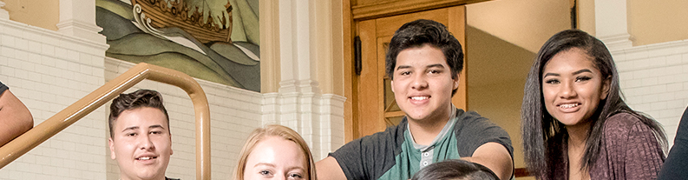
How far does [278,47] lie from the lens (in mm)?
7270

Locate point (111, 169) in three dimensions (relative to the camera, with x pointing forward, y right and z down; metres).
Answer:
(5.73, -1.24, 0.42)

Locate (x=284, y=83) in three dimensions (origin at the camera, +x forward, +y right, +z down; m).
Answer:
(7.22, -0.40, -0.04)

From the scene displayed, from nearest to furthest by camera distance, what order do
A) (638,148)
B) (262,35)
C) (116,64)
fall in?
1. (638,148)
2. (116,64)
3. (262,35)

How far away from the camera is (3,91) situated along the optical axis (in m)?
2.29

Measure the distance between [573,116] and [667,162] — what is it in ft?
1.23

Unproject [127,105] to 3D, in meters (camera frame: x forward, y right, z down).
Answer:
(2.41, -0.48, 0.03)

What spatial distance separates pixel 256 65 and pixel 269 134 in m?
5.20

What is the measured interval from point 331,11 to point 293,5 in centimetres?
29

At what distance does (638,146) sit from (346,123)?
5.27 metres

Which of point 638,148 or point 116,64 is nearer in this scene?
point 638,148

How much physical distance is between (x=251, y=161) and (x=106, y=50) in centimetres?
400

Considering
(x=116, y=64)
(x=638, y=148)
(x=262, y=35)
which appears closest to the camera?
(x=638, y=148)

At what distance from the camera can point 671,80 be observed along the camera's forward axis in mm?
5971

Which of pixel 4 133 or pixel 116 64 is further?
pixel 116 64

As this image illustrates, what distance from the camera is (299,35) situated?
736 cm

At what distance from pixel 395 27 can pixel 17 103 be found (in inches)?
203

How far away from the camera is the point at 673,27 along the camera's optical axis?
605 centimetres

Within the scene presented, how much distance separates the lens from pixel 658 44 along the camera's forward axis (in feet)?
19.8

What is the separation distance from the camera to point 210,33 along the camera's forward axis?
21.9 feet

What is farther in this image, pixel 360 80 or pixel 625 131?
pixel 360 80

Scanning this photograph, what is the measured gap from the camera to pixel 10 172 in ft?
16.3

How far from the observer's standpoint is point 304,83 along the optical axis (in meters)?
7.24
